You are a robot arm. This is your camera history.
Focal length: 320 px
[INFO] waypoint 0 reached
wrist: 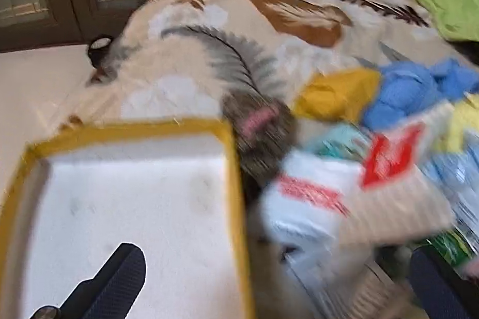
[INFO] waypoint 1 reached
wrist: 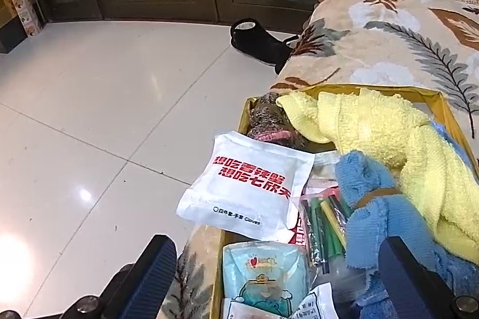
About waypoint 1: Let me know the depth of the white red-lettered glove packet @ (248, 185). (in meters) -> 0.206
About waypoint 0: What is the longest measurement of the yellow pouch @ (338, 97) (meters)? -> 0.066
